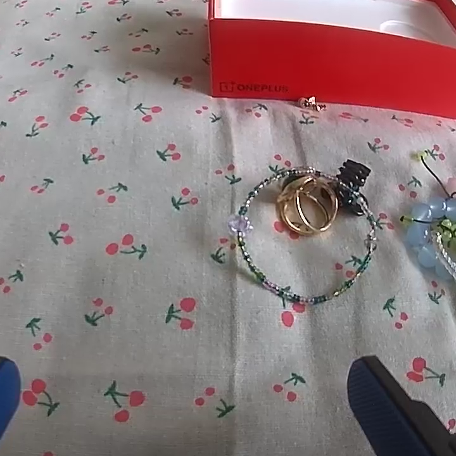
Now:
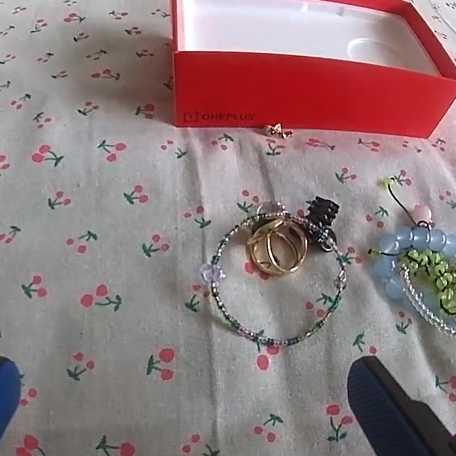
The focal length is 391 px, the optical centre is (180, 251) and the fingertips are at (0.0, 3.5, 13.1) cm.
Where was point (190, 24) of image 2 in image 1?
[227, 1]
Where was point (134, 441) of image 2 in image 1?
[145, 389]
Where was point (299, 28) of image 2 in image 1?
[333, 8]
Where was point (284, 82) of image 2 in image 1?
[317, 51]
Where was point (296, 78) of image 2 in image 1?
[329, 49]
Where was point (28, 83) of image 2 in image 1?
[71, 56]
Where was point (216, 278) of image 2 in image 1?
[243, 228]
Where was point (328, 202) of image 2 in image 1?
[359, 165]
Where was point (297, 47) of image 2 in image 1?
[330, 20]
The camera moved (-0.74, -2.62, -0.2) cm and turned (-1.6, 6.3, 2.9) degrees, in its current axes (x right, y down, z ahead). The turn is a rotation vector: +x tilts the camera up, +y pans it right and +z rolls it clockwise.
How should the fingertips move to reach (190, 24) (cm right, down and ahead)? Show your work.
Match in image 1: (227, 1)
Lens distortion: too large to triangulate
Depth by eye: about 21.1 cm
Right of the camera: about 0.6 cm
Down from the camera: about -13.9 cm
Offset = (right, down, depth) - fingertips = (0.6, -13.9, 21.1) - (0.0, 3.5, 13.1) = (0.6, -17.4, 8.0) cm
Between the fingers? no
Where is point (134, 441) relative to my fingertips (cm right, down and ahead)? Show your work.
Match in image 1: (145, 389)
Lens distortion: too large to triangulate
Depth by eye: about 14.2 cm
Right of the camera: about -1.8 cm
Down from the camera: about 7.6 cm
Offset = (right, down, depth) - fingertips = (-1.8, 7.6, 14.2) - (0.0, 3.5, 13.1) = (-1.8, 4.1, 1.1) cm
Between the fingers? no
